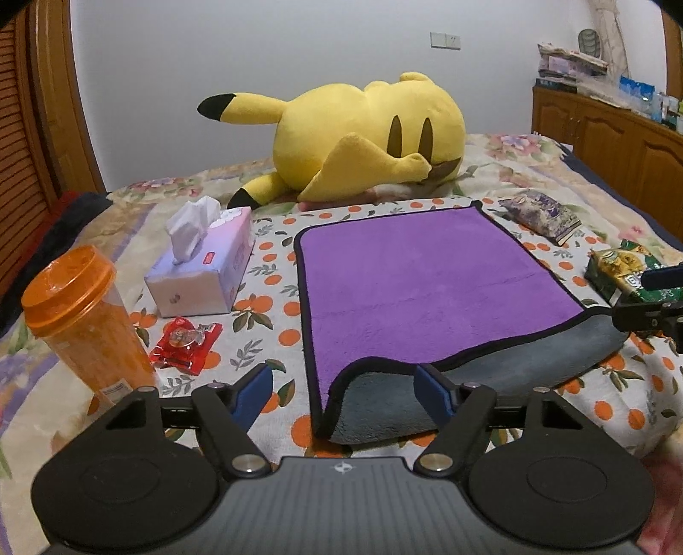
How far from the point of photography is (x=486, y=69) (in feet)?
4.279

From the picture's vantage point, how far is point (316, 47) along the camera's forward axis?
3.906 ft

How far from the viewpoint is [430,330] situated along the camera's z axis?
10.90 inches

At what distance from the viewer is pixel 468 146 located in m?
0.820

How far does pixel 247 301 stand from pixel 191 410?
10.09 inches

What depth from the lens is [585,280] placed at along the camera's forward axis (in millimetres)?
315

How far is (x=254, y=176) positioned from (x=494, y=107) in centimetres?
151.9

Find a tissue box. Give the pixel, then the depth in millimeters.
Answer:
(205, 265), 293 millimeters

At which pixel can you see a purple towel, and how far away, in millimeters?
(423,290), 321 millimeters

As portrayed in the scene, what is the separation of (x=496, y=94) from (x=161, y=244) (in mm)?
1839

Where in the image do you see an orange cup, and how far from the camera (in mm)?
(81, 316), 148 mm

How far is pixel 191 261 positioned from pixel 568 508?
337 mm

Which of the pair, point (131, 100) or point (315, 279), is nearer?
point (315, 279)

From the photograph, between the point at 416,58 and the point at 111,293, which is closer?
the point at 111,293

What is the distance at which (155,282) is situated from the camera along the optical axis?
0.951ft

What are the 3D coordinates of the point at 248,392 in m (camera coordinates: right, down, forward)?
(-0.035, 0.035, 0.108)

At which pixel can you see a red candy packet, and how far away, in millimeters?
[186,342], 270 millimeters

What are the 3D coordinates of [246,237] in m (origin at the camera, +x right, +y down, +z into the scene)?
(-0.125, -0.075, 0.389)

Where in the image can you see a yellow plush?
(363, 137)

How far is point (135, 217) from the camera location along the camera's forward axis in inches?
22.79

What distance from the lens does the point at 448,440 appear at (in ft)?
0.222

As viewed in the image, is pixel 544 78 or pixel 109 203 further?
pixel 544 78
